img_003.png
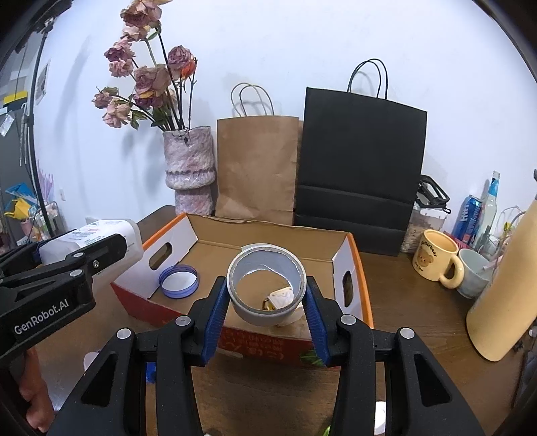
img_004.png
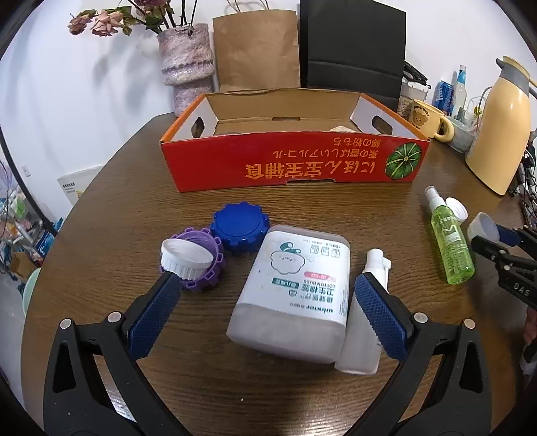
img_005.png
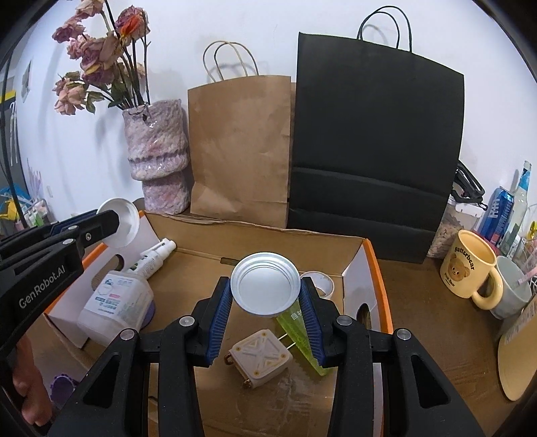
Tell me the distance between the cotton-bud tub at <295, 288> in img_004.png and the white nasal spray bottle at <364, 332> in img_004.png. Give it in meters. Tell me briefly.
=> ~0.053 metres
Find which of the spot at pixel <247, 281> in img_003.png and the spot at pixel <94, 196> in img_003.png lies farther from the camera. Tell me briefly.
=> The spot at pixel <94, 196> in img_003.png, I'd say.
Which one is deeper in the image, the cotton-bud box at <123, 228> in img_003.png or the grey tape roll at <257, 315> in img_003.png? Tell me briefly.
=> It's the cotton-bud box.
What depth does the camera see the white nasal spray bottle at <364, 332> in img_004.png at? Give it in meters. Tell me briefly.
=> The depth is 0.098 metres.
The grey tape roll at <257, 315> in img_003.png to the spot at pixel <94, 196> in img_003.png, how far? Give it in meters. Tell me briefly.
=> Around 1.110 metres, point to point.
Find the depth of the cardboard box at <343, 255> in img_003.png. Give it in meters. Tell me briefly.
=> Somewhere near 0.334 metres.
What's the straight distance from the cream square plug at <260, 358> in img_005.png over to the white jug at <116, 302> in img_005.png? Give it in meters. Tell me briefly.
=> Straight line: 0.143 metres.
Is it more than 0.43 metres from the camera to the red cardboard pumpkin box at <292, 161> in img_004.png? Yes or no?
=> No
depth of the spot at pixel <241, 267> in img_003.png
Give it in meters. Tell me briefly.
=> 0.119 metres from the camera.
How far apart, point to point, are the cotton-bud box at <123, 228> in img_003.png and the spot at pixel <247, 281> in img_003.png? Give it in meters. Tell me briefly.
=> Roughly 0.229 metres in a straight line.
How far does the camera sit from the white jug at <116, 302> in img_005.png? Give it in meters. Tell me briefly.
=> The camera is 0.149 metres from the white jug at <116, 302> in img_005.png.
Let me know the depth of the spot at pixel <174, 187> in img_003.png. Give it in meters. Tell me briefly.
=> It's roughly 0.455 metres from the lens.
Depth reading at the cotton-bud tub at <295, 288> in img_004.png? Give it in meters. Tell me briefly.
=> It's roughly 0.107 metres from the lens.
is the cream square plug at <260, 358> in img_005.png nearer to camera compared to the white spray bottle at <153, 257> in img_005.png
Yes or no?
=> Yes
